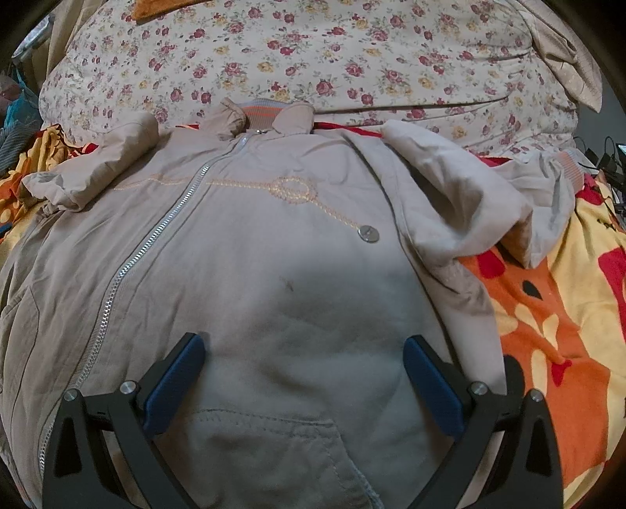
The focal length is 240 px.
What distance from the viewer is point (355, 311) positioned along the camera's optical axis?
11.7cm

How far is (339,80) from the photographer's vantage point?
0.287 meters

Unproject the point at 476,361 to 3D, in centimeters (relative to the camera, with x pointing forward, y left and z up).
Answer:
(8.8, -8.6, -4.6)

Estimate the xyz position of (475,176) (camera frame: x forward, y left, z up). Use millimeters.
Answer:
(96, -91, 48)

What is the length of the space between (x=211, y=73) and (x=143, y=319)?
41.1 cm

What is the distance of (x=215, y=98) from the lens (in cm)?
31.1

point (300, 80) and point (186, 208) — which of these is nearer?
point (186, 208)

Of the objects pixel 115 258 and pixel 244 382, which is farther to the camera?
pixel 115 258

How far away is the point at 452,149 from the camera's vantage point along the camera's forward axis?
123 millimetres

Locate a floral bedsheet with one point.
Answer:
(313, 59)

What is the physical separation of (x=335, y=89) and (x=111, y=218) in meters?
0.345

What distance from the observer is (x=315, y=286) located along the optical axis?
0.126 m

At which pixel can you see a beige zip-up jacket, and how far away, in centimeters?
[254, 243], 14.4 centimeters

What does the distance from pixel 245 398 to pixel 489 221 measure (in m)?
0.132

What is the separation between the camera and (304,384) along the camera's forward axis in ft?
0.304

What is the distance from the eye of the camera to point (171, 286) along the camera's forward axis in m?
0.120

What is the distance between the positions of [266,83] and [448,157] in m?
0.320

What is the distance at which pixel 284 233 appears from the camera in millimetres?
152

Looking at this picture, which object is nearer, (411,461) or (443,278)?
(411,461)
